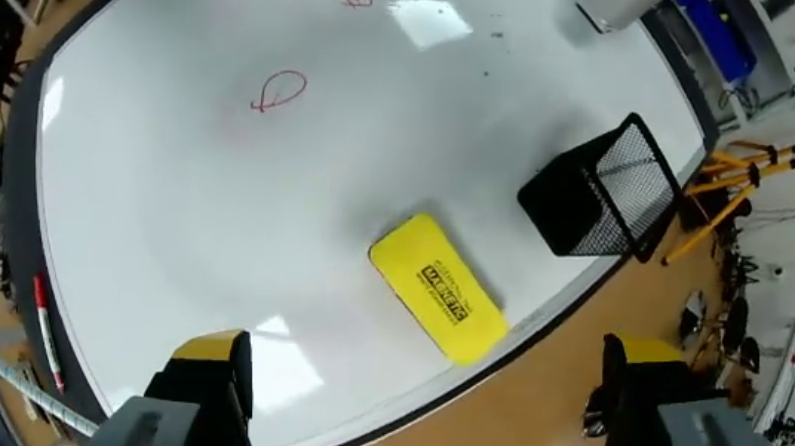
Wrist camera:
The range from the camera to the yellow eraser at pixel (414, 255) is 8 in.
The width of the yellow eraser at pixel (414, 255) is 2 in.
